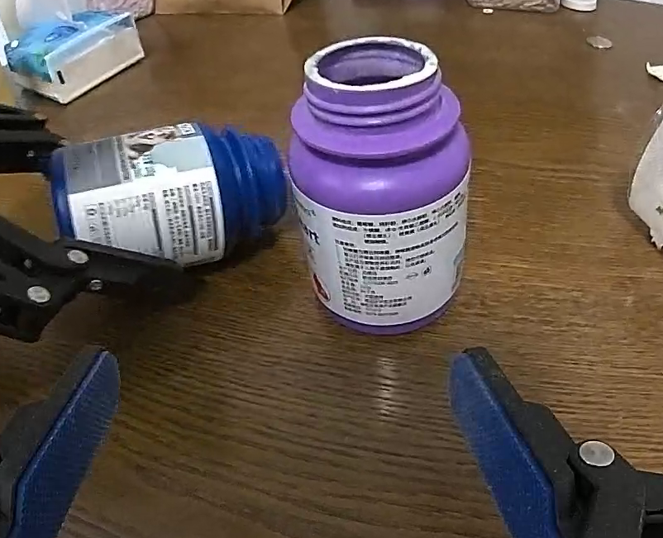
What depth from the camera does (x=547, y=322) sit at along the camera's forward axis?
7.46 inches

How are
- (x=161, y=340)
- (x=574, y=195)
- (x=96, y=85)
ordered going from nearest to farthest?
(x=161, y=340), (x=574, y=195), (x=96, y=85)

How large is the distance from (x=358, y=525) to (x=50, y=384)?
140 mm

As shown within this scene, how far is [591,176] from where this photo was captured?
24.5cm

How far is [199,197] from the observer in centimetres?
19.3

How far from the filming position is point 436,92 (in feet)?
0.469

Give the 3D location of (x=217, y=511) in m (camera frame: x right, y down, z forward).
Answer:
(-0.036, 0.082, 0.153)

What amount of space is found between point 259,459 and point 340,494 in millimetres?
31

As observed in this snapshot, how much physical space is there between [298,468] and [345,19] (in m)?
0.416

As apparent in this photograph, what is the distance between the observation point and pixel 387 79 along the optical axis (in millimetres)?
155

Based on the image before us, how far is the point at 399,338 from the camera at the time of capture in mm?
195

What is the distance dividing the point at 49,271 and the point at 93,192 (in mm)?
41

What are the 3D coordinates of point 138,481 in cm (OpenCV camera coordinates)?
(-6.7, 7.8, 16.2)

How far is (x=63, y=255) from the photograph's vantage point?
0.524 feet

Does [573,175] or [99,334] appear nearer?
[99,334]

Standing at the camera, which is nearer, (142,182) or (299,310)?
(142,182)

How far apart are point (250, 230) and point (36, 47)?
0.338m

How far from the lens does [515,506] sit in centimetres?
7.8

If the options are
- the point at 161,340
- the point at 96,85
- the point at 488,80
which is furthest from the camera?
the point at 96,85

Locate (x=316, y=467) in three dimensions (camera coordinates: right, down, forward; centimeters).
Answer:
(-0.4, 6.7, 16.2)

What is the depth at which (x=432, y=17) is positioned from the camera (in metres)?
0.428

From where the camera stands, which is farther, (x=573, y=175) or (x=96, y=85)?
(x=96, y=85)

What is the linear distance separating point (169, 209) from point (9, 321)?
0.253 ft
